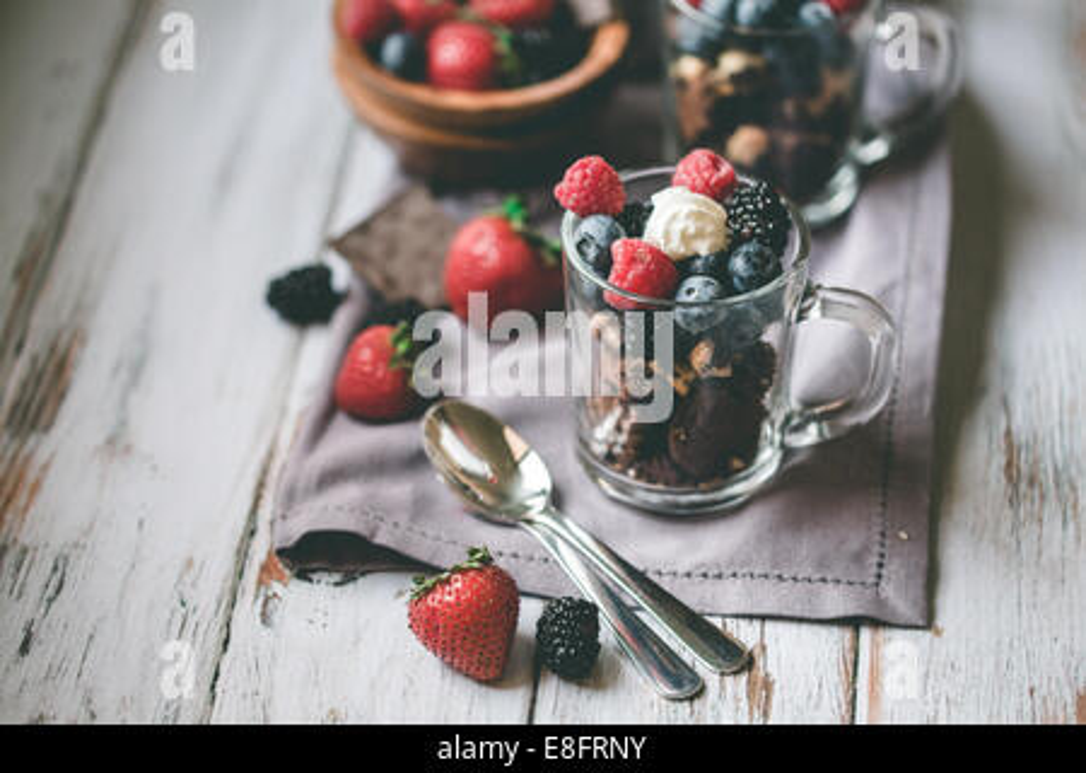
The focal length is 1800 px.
Relative to the dessert in glass jar at x=696, y=334, the spot at x=645, y=97 is further back by 20.7 cm.
The silver spoon at x=527, y=498 appears at a camera distance of 58.4 cm.
The segment joining the strawberry at x=466, y=617 and the silver spoon at x=527, y=498 has a length of 6.3 cm.
Measured from the camera, the closer of the spot at x=261, y=138 and the spoon bowl at x=486, y=462 is the spoon bowl at x=486, y=462.
